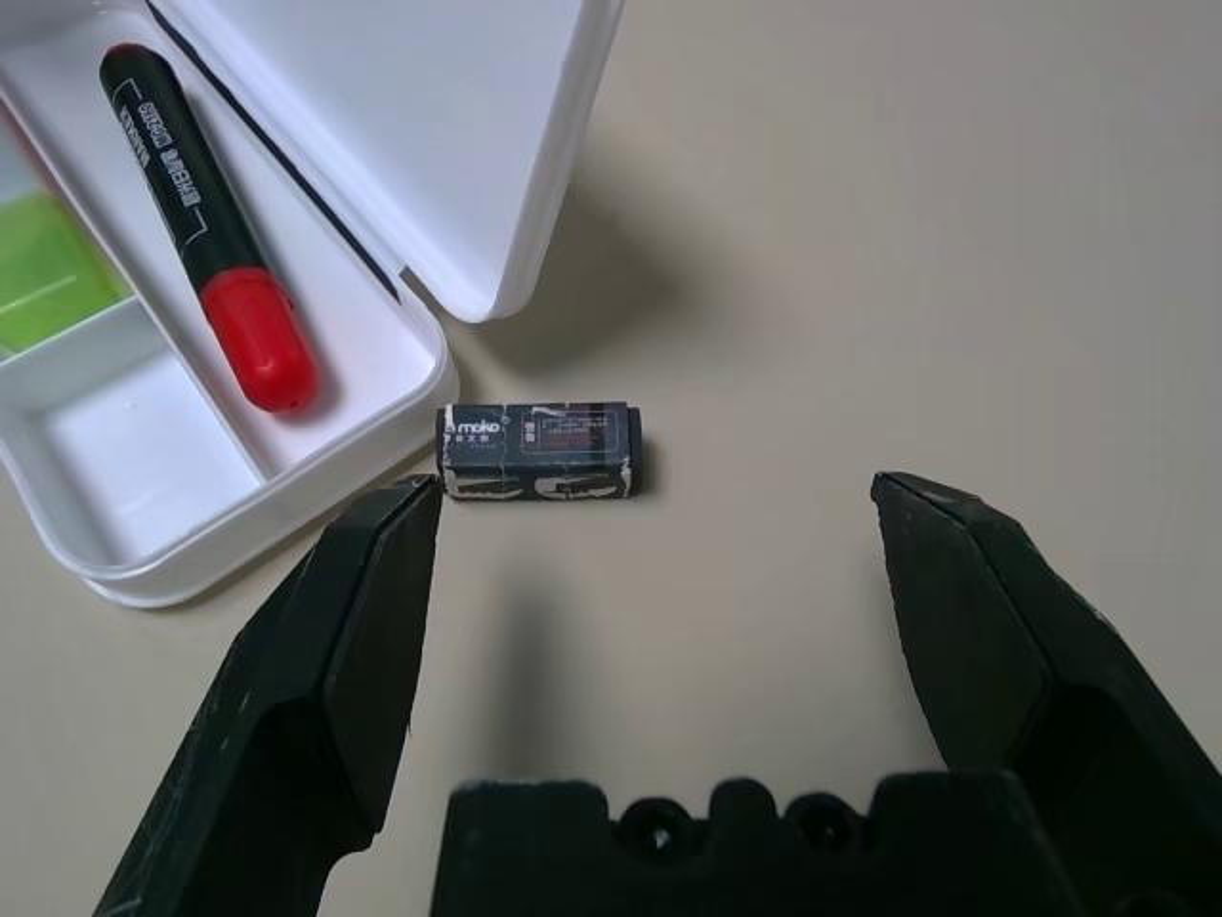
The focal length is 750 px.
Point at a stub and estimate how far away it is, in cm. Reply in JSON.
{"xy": [499, 449], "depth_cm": 15.1}
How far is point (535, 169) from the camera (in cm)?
12.9
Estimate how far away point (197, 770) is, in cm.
6.7
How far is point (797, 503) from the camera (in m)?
0.16
